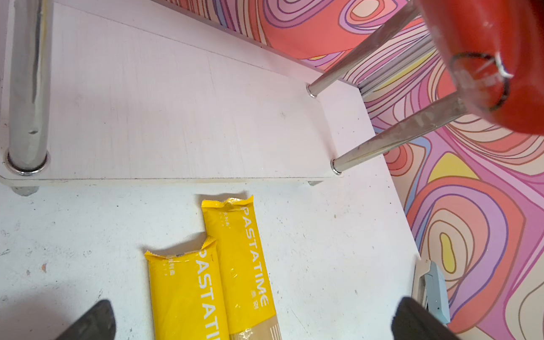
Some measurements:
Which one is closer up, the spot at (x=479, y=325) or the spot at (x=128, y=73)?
the spot at (x=128, y=73)
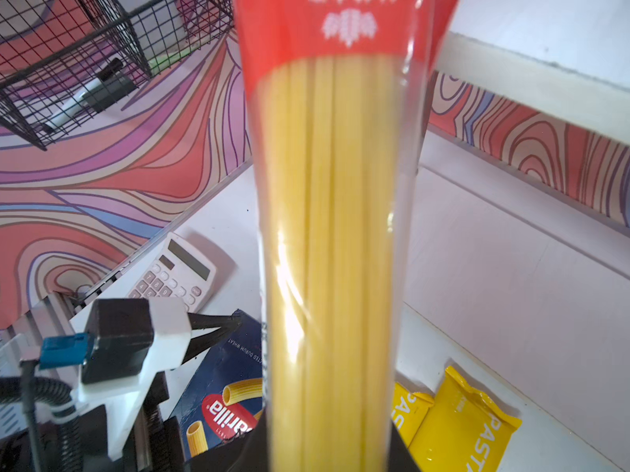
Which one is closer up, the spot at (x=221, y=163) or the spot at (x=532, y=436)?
the spot at (x=532, y=436)
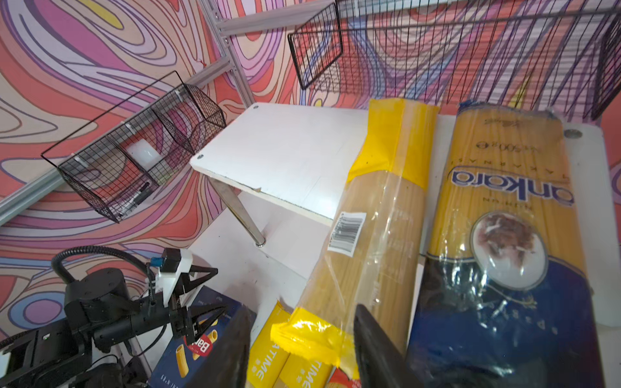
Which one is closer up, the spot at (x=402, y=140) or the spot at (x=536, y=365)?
the spot at (x=536, y=365)
